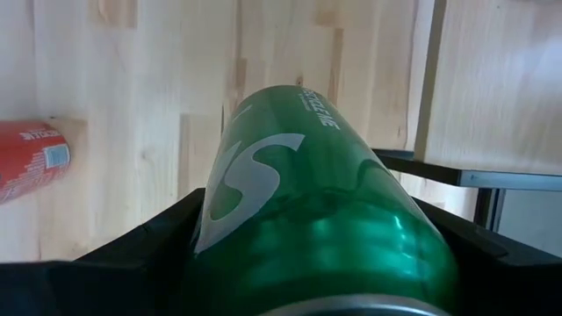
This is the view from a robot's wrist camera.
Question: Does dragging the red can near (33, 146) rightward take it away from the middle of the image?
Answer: no

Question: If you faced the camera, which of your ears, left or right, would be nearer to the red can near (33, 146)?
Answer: right

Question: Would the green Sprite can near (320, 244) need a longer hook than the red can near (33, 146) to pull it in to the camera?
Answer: no

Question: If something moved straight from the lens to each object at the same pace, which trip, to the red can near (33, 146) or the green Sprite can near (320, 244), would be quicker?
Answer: the green Sprite can

